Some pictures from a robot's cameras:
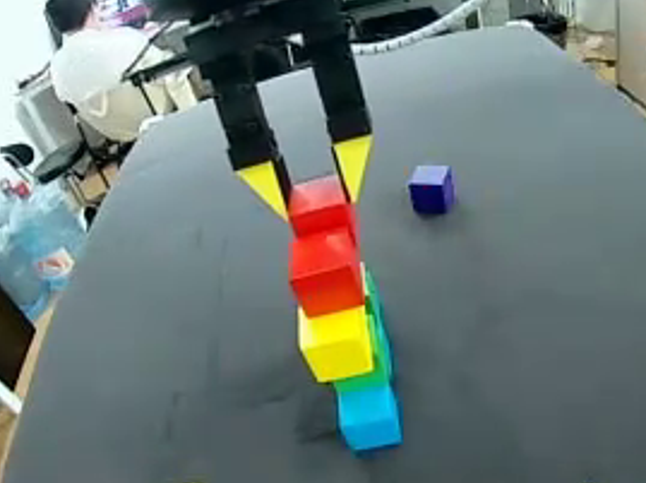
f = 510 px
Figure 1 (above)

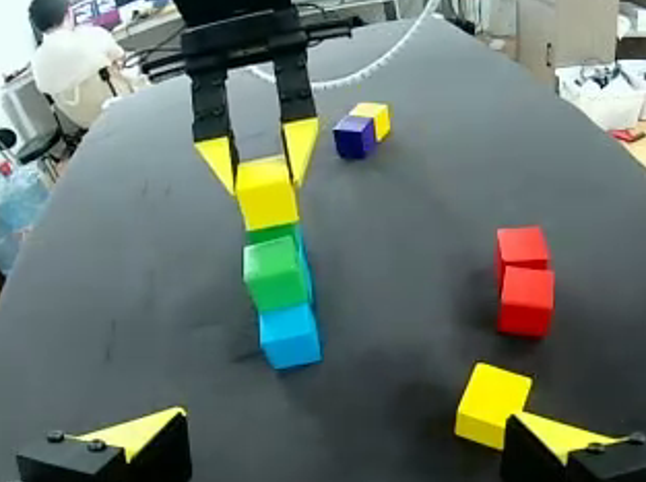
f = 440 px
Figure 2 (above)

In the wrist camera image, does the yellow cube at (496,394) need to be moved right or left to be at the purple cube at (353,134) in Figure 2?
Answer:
left
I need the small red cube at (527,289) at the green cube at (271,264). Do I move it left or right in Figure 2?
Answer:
left
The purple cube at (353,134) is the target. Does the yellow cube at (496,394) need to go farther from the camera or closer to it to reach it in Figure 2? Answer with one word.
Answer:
farther
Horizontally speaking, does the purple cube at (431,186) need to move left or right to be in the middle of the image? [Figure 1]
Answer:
left
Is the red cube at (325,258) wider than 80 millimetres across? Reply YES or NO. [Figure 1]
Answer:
NO
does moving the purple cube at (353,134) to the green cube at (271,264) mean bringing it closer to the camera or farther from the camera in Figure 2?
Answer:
closer
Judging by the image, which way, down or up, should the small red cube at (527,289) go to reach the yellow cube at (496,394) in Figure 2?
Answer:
down
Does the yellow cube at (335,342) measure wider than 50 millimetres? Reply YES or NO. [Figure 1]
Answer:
NO
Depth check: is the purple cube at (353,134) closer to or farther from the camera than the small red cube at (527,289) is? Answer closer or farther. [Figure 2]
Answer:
farther
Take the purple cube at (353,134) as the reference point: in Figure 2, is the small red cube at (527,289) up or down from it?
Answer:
down
